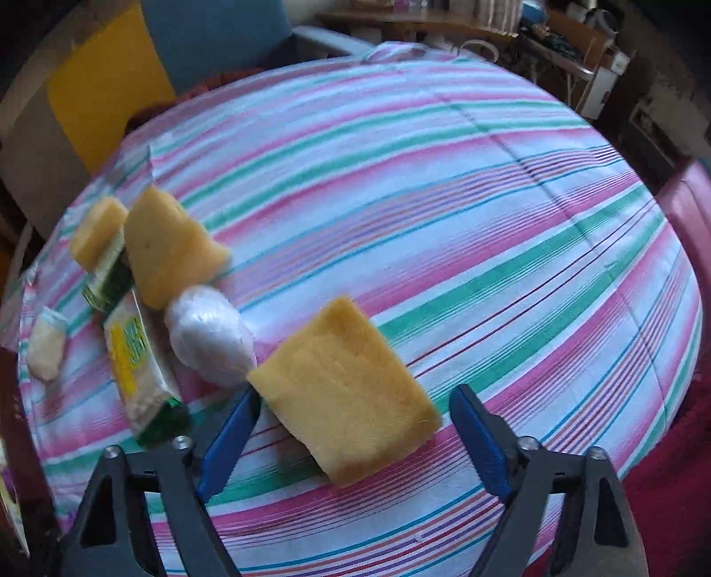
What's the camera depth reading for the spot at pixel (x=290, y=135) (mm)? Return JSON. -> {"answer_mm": 215}
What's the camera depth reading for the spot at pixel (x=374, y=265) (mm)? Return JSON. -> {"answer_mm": 160}
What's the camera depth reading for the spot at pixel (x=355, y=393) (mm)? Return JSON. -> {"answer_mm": 104}
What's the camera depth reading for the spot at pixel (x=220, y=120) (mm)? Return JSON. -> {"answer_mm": 243}
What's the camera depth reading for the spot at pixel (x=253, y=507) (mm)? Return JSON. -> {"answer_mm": 113}
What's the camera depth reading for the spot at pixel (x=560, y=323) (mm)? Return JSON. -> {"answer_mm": 136}
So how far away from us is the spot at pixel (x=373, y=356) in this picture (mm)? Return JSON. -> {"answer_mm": 109}
